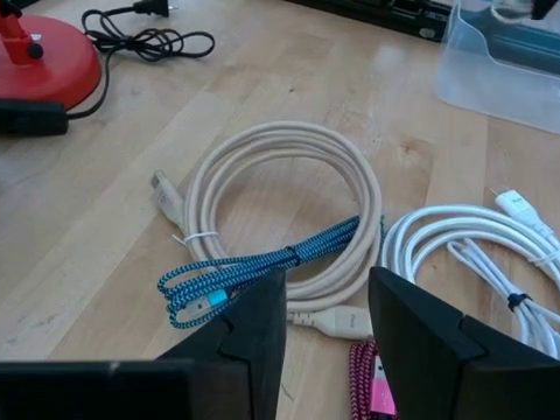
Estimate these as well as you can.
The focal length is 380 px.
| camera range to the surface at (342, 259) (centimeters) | 23.5 |
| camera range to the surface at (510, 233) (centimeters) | 27.5 |
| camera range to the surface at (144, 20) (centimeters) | 44.8 |
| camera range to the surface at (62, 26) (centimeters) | 37.7 |
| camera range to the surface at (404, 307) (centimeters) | 7.9 |
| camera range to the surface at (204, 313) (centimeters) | 21.0 |
